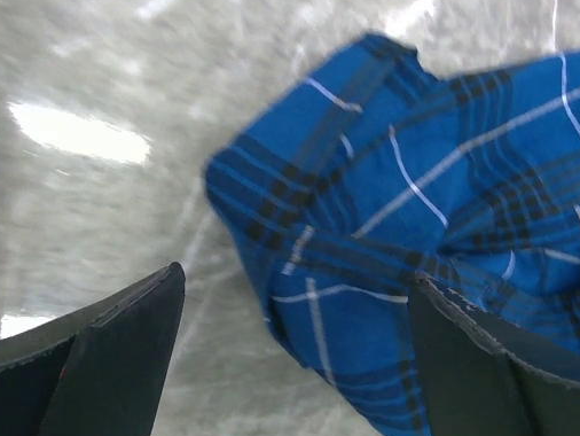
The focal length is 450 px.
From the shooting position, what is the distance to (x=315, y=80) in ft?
0.766

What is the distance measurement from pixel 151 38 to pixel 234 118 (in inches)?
2.23

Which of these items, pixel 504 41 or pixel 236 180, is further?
pixel 504 41

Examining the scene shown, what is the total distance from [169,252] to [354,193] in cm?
10.4

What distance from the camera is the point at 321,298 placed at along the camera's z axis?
0.670ft

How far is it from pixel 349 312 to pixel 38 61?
0.612 feet

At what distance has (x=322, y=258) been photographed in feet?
0.661

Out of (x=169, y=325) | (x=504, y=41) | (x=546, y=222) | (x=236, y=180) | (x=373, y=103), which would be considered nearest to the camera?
(x=169, y=325)

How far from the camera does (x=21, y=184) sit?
0.705ft

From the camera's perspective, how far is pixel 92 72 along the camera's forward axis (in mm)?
223

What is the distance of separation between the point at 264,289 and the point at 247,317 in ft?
0.177

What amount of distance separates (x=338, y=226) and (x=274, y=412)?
0.116 m

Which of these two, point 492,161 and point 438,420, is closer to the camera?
point 438,420

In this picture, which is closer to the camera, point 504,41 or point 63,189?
point 63,189

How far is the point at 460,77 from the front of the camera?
10.20 inches

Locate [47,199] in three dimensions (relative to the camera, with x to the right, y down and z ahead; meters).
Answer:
(-0.115, -0.009, 0.219)

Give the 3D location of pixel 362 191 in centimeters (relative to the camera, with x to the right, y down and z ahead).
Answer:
(4.1, -1.5, 24.8)

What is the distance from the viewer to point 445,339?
10.6 centimetres

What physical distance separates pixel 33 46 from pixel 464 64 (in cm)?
25.2

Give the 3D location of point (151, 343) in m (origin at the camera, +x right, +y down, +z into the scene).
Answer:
(-0.037, 0.034, 0.122)

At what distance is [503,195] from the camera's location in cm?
27.6

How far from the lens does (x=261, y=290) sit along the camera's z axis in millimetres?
206

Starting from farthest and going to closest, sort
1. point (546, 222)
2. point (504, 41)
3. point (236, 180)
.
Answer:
point (504, 41)
point (546, 222)
point (236, 180)
